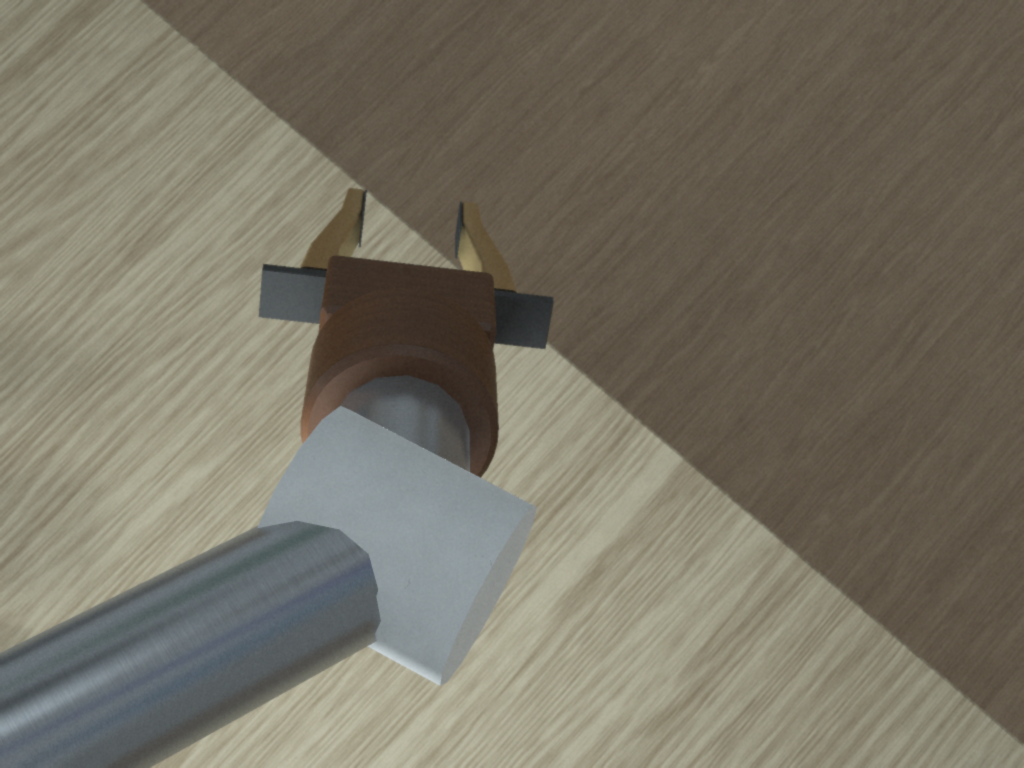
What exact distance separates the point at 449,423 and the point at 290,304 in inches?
5.56

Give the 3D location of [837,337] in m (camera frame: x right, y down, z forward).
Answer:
(0.368, -0.053, 1.821)

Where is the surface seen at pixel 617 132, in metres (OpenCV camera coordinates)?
(0.125, -0.297, 1.903)

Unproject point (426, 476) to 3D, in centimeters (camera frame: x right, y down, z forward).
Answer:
(-2.8, 3.0, 52.5)

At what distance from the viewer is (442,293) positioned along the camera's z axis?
66.2cm

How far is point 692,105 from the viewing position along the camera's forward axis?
191.4 cm

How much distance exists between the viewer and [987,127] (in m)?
1.902

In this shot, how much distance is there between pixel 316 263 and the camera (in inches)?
27.34

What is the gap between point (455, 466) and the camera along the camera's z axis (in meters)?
0.538

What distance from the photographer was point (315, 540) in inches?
20.08

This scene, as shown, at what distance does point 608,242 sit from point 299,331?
847 mm

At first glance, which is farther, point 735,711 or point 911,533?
point 911,533

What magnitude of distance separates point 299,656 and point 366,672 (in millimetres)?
498

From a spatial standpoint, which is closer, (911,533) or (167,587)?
(167,587)

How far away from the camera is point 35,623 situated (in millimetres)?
1001

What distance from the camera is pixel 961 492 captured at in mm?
1764

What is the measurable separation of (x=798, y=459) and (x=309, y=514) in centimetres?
131.8

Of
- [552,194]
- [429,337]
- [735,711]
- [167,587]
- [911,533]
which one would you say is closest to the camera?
[167,587]

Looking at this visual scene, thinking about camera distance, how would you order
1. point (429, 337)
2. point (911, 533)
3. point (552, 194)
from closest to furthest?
point (429, 337) → point (911, 533) → point (552, 194)

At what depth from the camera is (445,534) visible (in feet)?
1.682

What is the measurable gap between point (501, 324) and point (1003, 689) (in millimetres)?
1177

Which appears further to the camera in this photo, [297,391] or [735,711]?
[297,391]

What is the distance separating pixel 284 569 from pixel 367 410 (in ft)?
0.297
